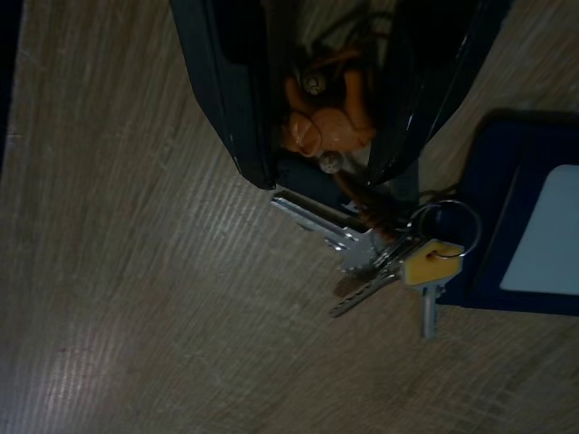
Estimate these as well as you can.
(1) Is the spot at pixel <508, 98> or is the keys at <394, 249> the farther one from the camera?
Solution: the keys at <394, 249>
(2) Straight-line distance, the keys at <394, 249> to the spot at pixel <560, 366>? (in millimetres) A rough figure will do.
Solution: 111 mm
(3) How far does the camera sit from the spot at pixel <151, 212>? (in millimetres) A rough figure will do.
Solution: 124 mm
(4) How far from the spot at pixel <151, 212> is the spot at pixel <79, 390>? (in millimetres) A rough figure will do.
Solution: 113 mm
(5) Range to the spot at pixel <337, 291>? (in millimetres) A rough figure will do.
Solution: 141 mm
(6) Can you tell how far the spot at pixel <79, 390> is from the camera? (in millimetres) A rough figure will do.
Solution: 173 mm
(7) Report the depth value at the spot at pixel <573, 388>. (in millimetres) A rough figure will do.
Solution: 168 mm
